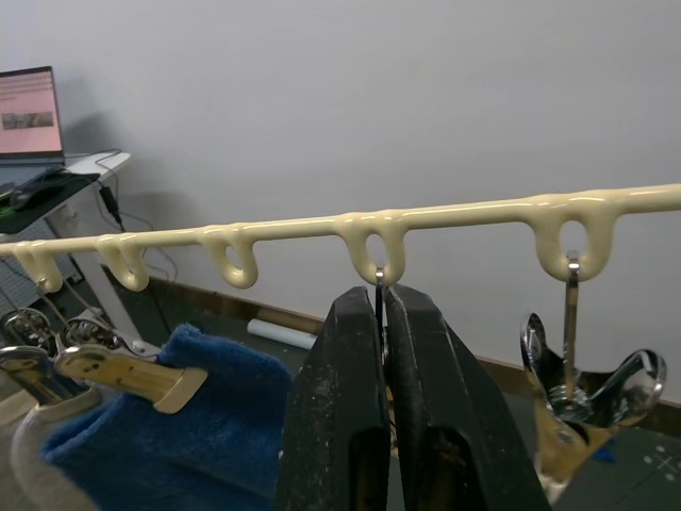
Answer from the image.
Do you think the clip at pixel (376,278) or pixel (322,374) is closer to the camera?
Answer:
pixel (322,374)
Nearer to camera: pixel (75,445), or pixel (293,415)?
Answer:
pixel (293,415)
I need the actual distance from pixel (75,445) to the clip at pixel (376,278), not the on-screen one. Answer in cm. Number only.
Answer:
10.4
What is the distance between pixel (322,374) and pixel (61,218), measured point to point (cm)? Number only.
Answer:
108.3
